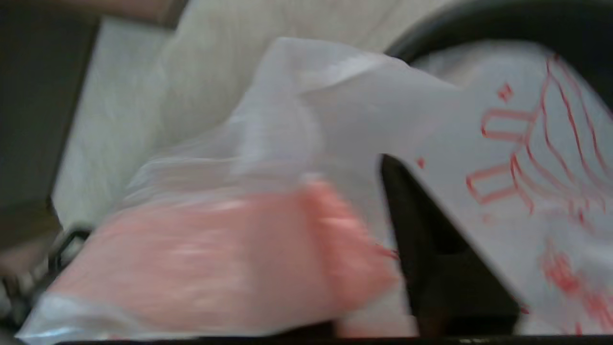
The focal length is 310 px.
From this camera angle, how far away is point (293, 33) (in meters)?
0.529

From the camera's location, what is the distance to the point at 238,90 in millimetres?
590

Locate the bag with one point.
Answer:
[345, 96]
